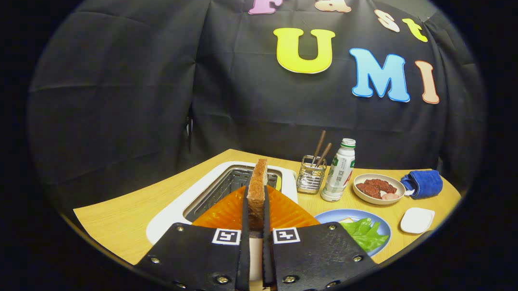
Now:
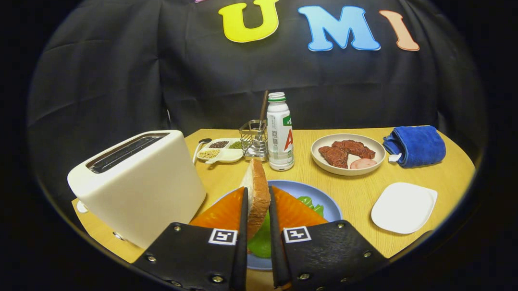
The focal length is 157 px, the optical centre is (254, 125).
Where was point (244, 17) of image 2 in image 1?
[299, 45]
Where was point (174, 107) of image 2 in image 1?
[201, 119]
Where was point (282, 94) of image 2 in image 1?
[352, 142]
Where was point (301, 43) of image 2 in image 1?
[346, 85]
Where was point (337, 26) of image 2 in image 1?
[379, 74]
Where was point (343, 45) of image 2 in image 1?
[381, 94]
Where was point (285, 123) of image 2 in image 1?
[351, 165]
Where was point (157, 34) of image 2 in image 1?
[200, 37]
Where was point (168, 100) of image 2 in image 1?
[197, 110]
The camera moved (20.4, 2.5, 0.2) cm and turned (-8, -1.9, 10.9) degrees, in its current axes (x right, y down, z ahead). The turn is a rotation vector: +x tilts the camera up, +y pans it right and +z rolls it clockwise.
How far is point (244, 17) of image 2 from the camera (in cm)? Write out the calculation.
In image 1: (299, 45)
Lens distortion: too large to triangulate
Depth ≈ 59.7 cm
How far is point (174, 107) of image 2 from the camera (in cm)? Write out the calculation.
In image 1: (201, 119)
Lens distortion: too large to triangulate
Depth ≈ 86.5 cm
